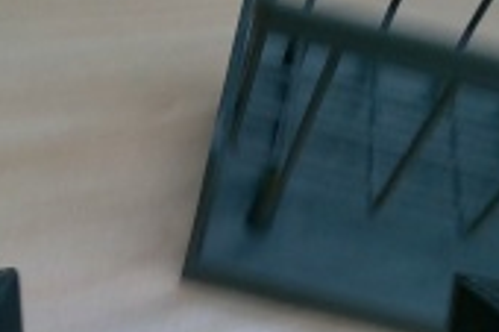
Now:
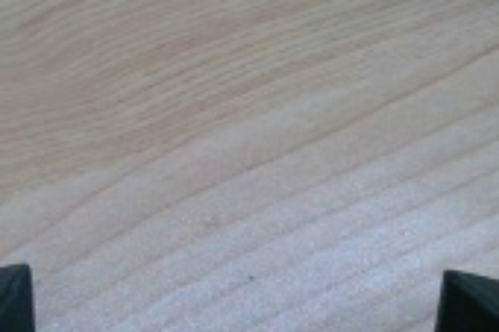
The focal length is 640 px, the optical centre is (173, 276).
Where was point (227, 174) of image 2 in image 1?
out of view
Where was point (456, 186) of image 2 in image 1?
out of view
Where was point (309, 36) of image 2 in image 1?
out of view
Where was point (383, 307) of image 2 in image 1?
out of view
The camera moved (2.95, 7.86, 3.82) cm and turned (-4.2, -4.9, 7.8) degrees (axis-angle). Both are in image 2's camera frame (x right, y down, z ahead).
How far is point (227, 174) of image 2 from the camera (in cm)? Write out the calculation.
Same point in image 1: out of view, so can't triangulate
Estimated depth ≈ 13.4 cm
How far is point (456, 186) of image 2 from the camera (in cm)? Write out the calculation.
Same point in image 1: out of view, so can't triangulate
Estimated depth ≈ 13.3 cm
